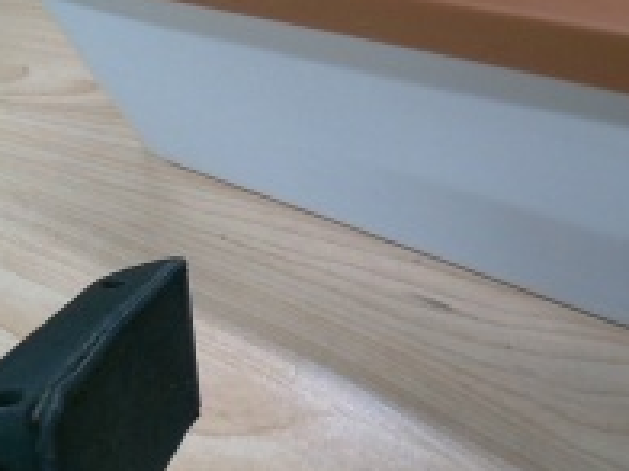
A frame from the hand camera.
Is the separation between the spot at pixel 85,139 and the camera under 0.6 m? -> Yes
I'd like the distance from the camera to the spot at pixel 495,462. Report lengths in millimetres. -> 163 mm
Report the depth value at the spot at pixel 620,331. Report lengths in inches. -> 6.9 in
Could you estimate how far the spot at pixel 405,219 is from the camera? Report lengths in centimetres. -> 19.9 cm
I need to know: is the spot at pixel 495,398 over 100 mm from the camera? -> Yes
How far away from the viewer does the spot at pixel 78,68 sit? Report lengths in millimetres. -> 348 mm
